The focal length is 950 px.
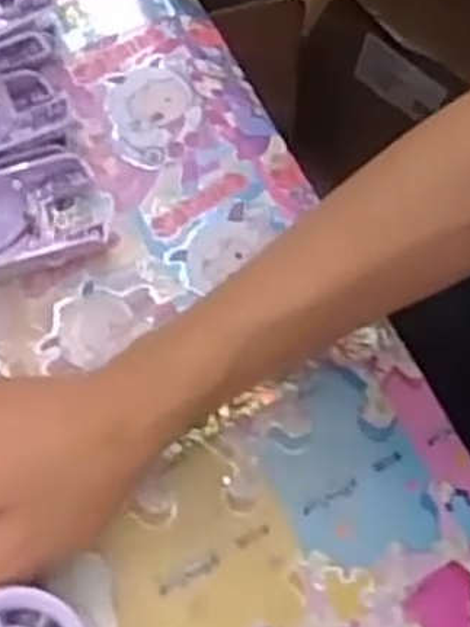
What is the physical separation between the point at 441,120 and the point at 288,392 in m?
0.136

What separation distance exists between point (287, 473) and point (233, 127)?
170 mm

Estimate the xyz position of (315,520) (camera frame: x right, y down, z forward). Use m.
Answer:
(0.034, 0.085, 0.413)

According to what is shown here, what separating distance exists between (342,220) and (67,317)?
13.7 cm

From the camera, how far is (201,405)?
373 millimetres

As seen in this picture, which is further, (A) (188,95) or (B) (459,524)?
(A) (188,95)

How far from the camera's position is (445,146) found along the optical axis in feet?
1.201

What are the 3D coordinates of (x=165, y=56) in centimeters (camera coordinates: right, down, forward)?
(-3.6, -13.0, 47.2)

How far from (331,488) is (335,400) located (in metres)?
0.037

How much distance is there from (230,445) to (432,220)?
13.3 cm

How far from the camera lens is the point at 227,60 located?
1.612 ft

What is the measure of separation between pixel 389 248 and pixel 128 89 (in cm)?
17.3

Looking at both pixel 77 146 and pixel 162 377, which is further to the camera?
pixel 77 146

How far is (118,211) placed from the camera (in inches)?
17.71

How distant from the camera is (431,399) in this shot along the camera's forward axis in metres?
0.442

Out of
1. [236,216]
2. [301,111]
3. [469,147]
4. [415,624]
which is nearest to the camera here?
[469,147]

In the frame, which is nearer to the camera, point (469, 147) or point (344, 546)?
point (469, 147)

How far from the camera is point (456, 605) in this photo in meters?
0.409

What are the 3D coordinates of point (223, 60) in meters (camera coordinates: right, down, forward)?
(-0.006, -0.133, 0.489)

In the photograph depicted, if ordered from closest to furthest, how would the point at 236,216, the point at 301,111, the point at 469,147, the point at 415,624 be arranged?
the point at 469,147 < the point at 415,624 < the point at 236,216 < the point at 301,111

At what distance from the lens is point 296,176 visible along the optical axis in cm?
47.0

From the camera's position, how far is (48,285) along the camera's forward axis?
1.438ft

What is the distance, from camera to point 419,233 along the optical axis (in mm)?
364
